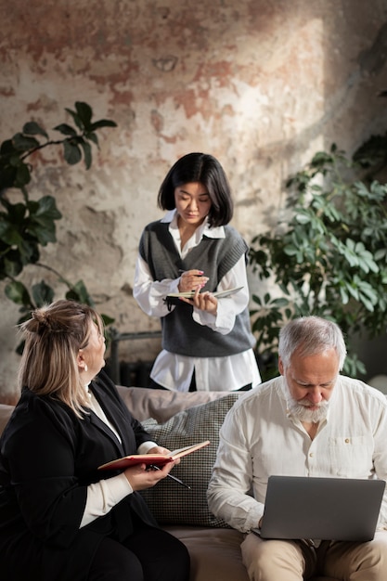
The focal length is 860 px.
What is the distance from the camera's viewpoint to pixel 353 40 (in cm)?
514

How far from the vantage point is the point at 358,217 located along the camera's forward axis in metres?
4.95

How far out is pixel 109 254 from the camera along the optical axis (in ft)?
16.2

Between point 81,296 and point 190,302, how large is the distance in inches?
49.9

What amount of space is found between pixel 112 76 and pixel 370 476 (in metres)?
2.97

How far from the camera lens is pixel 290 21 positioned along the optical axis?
16.4ft

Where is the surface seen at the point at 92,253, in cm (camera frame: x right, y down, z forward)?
(-58, -21, 493)

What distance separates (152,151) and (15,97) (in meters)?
0.81

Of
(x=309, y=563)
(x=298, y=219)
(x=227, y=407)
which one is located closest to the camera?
(x=309, y=563)

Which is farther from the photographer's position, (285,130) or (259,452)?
(285,130)

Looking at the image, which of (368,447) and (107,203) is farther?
(107,203)

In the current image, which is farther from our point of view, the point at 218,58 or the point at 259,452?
the point at 218,58

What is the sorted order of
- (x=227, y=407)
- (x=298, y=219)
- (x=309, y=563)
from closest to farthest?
(x=309, y=563) → (x=227, y=407) → (x=298, y=219)

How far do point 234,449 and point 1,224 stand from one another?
82.3 inches

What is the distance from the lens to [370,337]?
498 cm

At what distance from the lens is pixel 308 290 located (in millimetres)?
4953

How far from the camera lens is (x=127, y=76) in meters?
4.82

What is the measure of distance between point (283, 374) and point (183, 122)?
8.67 feet

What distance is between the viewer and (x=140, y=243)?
3.57 metres

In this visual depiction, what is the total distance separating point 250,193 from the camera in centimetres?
507

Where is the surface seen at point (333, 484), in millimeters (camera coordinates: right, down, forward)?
(376, 519, 2314)

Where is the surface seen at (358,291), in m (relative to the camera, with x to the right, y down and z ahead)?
(0.89, 0.01, 4.64)

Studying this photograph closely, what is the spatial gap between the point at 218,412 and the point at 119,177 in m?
2.18
